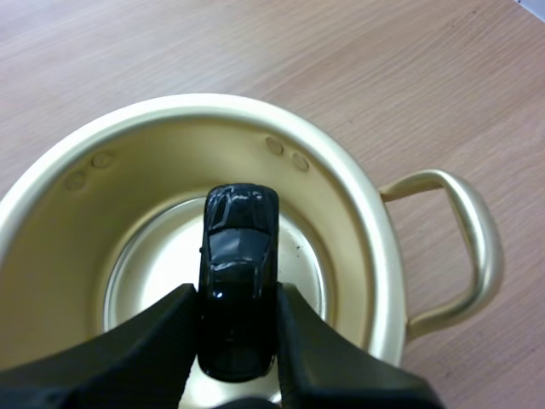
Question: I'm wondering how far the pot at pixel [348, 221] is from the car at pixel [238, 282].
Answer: 0.048 meters

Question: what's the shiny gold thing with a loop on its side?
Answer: it's a metal cooking pot.

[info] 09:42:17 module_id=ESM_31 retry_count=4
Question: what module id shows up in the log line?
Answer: the module id is ESM_31.

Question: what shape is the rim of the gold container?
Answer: the rim is round.

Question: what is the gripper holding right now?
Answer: a black toy car

